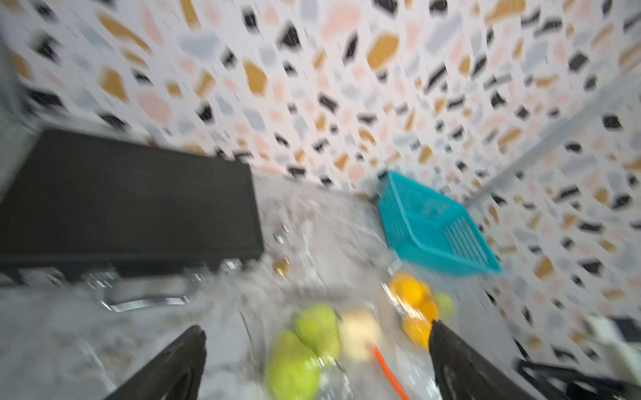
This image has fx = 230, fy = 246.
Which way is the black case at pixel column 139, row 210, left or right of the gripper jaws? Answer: I'd say left.
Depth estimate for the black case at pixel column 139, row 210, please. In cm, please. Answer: Approximately 30.3 cm.
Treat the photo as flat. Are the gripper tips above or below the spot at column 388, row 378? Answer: The gripper tips appear above the spot at column 388, row 378 in the photo.
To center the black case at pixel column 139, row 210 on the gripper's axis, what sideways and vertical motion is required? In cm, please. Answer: You'd move 23.9 cm to the left and 5.2 cm down.
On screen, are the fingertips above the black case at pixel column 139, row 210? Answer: No.
